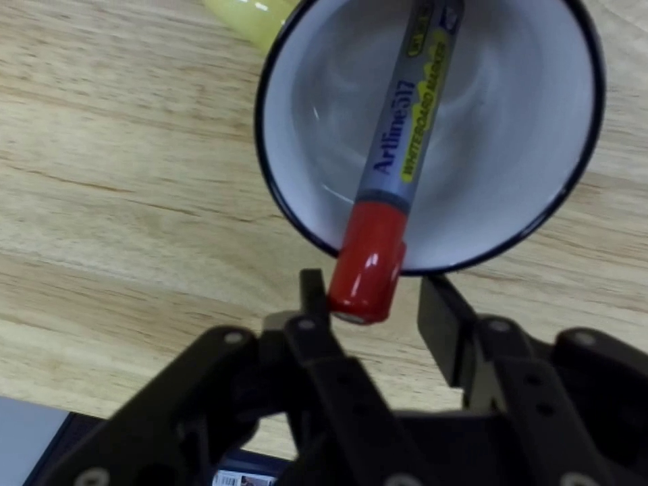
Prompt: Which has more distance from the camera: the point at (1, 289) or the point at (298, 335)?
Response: The farther one is the point at (1, 289).

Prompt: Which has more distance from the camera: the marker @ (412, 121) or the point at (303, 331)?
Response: The farther one is the marker @ (412, 121).

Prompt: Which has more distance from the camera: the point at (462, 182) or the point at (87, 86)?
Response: The farther one is the point at (87, 86).

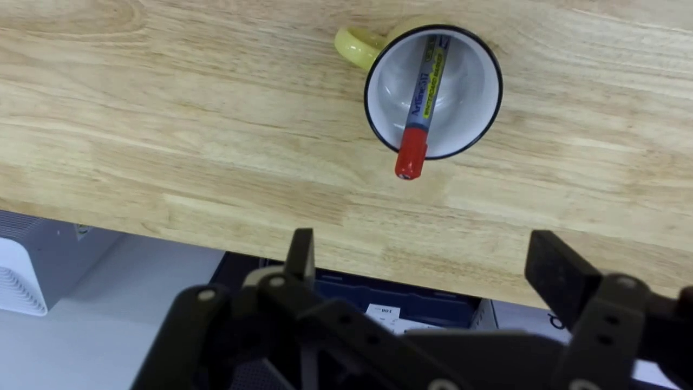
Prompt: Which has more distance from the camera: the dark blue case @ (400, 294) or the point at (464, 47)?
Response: The farther one is the dark blue case @ (400, 294).

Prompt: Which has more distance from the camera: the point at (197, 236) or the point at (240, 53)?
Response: The farther one is the point at (197, 236).

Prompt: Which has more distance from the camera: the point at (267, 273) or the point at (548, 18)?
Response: The farther one is the point at (548, 18).

